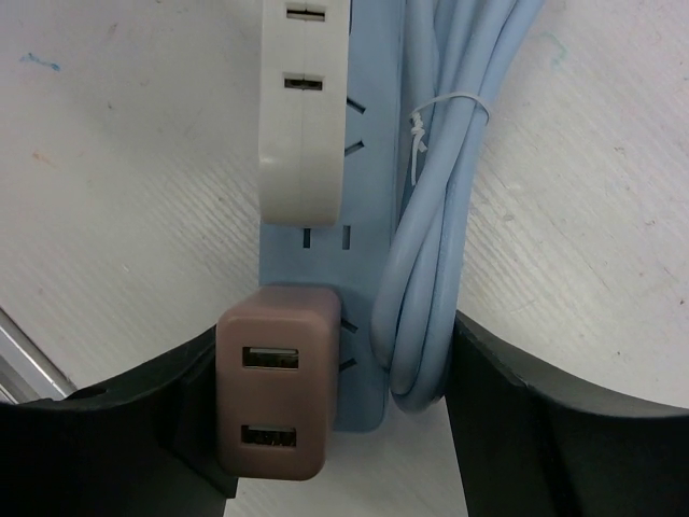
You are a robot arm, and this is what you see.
Which side of the jaws is the brown USB plug on in the picture, left or right?
left

If the gripper stays where it is, which is closer to its fingertips, the white adapter or the light blue power strip?
the light blue power strip

For the white adapter to reach the brown USB plug, which vertical direction in the image does it need to move?
down

